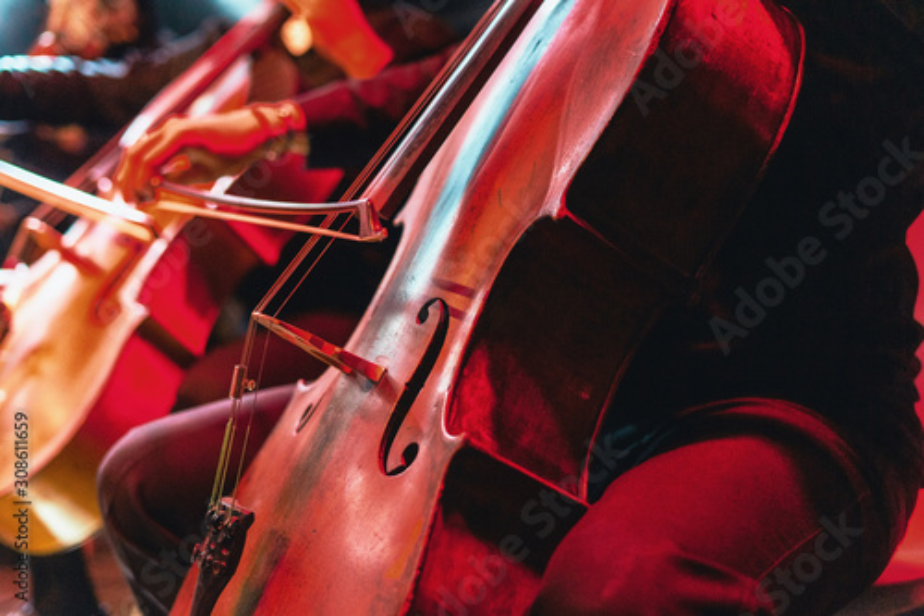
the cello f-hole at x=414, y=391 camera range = 56.6 cm
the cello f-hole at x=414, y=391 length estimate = 13.0 cm
